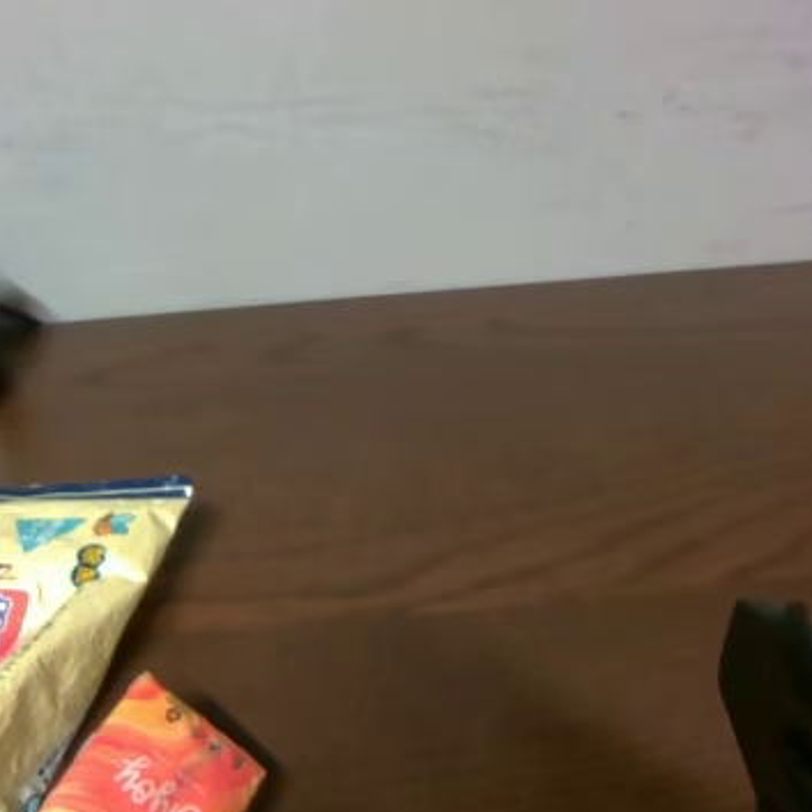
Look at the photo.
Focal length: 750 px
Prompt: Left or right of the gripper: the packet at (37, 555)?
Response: Left

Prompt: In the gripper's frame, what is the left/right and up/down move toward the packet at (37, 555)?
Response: Left by 11.7 centimetres, then down by 10.6 centimetres

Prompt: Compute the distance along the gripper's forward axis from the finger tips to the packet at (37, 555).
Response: 17.6 centimetres

